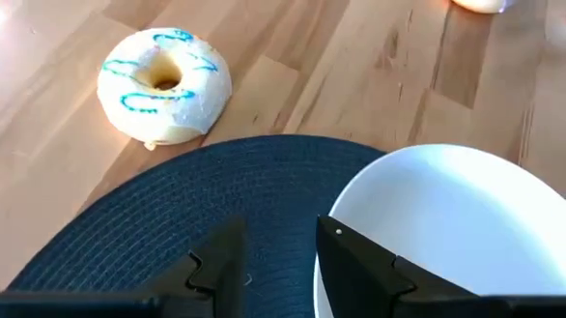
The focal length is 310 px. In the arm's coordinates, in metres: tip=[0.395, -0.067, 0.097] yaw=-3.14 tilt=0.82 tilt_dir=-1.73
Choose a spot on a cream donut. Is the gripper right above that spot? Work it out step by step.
Cream donut: at (165, 73)
Spot straight below the gripper: (252, 272)
Offset right in the image ~ -0.064 m
Offset up in the image ~ 0.124 m
Image right, in the arm's axes = (cos(yaw), sin(yaw)) = (cos(-3.14), sin(-3.14)) = (-1.000, -0.002)
Image up, in the arm's axes = (-sin(yaw), cos(yaw)) = (0.002, -1.000)
Move = offset right * image right + offset up * image up = -0.064 * (-1.000, -0.002) + 0.124 * (0.002, -1.000) = (0.064, -0.124) m
New position = tip + move = (0.395, -0.067) + (0.064, -0.124) = (0.459, -0.191) m
Length of the move = sqrt(0.064**2 + (-0.124)**2) = 0.140 m
Lined up (within 0.02 m)? 0.140 >= 0.02, so no
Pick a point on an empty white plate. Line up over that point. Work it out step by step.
Empty white plate: at (431, 241)
Spot straight below the gripper: (252, 272)
Offset right in the image ~ 0.120 m
Offset up in the image ~ 0.022 m
Image right, in the arm's axes = (cos(yaw), sin(yaw)) = (cos(-3.14), sin(-3.14)) = (-1.000, -0.002)
Image up, in the arm's axes = (-sin(yaw), cos(yaw)) = (0.002, -1.000)
Move = offset right * image right + offset up * image up = 0.120 * (-1.000, -0.002) + 0.022 * (0.002, -1.000) = (-0.120, -0.022) m
New position = tip + move = (0.395, -0.067) + (-0.120, -0.022) = (0.275, -0.089) m
Length of the move = sqrt((-0.120)**2 + (-0.022)**2) = 0.122 m
Lined up before the move (within 0.02 m)? 0.122 >= 0.02, so no
